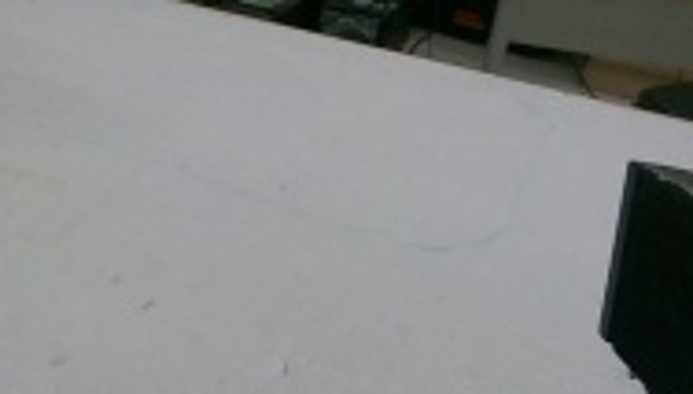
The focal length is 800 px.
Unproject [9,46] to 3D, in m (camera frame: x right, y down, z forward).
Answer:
(-0.170, -0.077, 0.380)

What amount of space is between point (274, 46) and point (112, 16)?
3.84 inches

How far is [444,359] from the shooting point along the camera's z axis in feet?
0.711

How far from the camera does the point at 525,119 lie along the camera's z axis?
39.1 cm

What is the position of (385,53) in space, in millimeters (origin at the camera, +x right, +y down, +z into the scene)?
(20, -80, 454)

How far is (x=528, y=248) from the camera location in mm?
278

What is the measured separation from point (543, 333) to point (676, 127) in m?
0.213

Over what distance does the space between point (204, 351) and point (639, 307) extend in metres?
0.121

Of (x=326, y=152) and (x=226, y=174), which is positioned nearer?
(x=226, y=174)

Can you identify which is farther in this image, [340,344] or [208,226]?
[208,226]

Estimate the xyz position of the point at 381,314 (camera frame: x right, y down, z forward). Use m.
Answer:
(0.009, 0.033, 0.230)

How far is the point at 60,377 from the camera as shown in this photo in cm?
18.2

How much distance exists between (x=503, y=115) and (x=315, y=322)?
7.89 inches

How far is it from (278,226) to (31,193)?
0.273 feet

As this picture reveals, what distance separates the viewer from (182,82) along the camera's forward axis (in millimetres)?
369

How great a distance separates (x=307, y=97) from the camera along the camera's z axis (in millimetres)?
373

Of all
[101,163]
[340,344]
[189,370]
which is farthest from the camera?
[101,163]

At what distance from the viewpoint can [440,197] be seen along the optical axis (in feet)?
0.992

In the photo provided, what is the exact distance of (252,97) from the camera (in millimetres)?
363

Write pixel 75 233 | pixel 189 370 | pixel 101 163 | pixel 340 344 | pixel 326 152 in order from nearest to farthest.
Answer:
pixel 189 370
pixel 340 344
pixel 75 233
pixel 101 163
pixel 326 152

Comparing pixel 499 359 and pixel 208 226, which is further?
pixel 208 226

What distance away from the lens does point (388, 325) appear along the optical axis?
0.226m

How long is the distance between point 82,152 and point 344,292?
0.389ft
